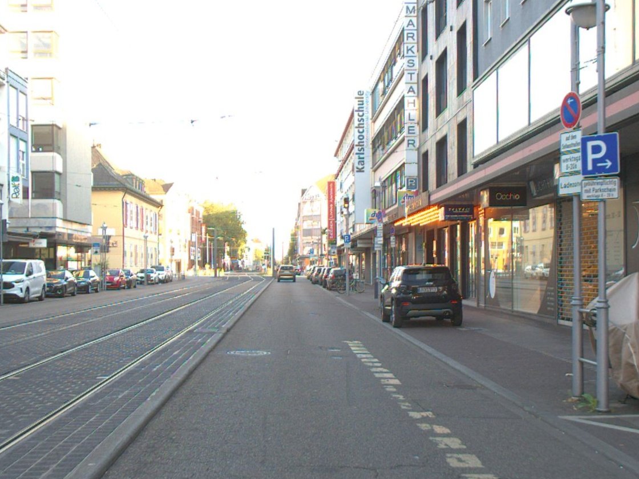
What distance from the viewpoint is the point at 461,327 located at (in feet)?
75.2

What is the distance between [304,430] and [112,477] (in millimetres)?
2422

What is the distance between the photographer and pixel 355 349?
17315mm

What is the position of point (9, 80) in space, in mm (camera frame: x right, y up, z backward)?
(-18317, 8958, -54379)

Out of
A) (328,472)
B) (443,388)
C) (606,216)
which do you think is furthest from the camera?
(606,216)

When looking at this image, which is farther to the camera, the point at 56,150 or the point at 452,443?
the point at 56,150

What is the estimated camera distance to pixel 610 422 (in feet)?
30.0

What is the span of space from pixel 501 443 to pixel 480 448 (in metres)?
0.37

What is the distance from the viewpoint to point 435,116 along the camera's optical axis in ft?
133

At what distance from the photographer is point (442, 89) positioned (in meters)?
40.4

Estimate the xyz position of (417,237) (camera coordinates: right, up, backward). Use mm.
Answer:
(5213, 85, -48940)

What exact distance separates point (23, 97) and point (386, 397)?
51.2m

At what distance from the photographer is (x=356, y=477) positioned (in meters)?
6.71

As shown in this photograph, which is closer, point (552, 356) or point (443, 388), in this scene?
point (443, 388)

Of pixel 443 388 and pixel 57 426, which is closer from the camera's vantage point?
pixel 57 426

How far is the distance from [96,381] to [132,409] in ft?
8.40

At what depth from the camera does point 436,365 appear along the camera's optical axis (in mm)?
14698

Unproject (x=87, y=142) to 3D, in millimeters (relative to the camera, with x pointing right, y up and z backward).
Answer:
(-18930, 7580, -75033)

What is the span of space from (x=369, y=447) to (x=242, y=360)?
7.43m

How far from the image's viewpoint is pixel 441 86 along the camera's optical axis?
133 ft

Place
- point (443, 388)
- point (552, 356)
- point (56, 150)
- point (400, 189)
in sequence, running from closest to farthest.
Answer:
1. point (443, 388)
2. point (552, 356)
3. point (400, 189)
4. point (56, 150)

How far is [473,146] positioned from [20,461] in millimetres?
24020

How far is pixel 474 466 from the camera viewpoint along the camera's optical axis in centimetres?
713
